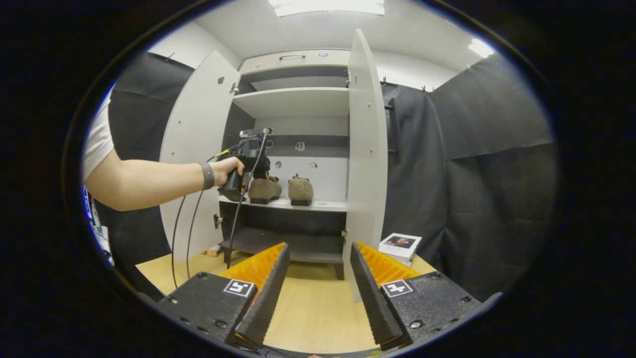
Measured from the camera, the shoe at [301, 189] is 43.3 centimetres away.
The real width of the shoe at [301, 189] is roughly 6.8 centimetres.
